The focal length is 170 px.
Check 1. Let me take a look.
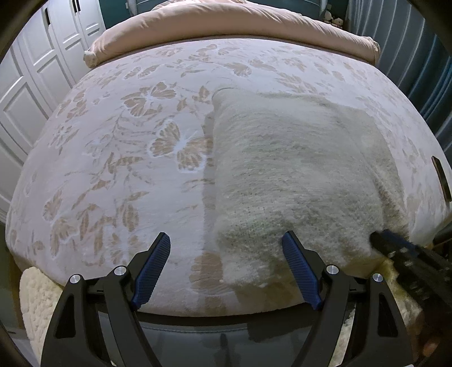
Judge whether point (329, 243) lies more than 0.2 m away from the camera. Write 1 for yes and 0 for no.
0

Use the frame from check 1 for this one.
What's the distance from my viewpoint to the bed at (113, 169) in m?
0.217 m

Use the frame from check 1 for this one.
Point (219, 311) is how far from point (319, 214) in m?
0.144 m

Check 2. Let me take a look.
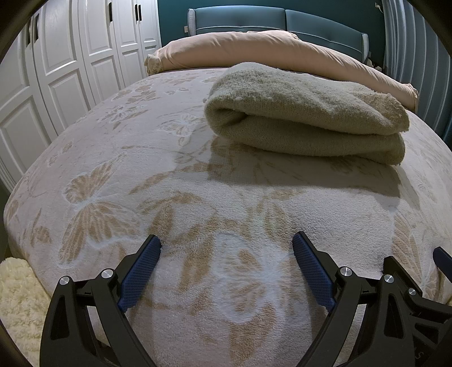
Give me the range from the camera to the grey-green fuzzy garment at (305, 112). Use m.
0.128 m

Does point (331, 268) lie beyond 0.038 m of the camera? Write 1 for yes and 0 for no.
1

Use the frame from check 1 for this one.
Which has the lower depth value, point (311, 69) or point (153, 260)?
point (153, 260)

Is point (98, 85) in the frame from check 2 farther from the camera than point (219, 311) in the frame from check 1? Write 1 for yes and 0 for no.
1

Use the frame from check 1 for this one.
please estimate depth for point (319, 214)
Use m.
0.126 m

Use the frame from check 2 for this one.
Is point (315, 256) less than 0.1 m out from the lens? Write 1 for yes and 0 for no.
1

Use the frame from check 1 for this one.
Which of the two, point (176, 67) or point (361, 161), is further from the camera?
point (176, 67)

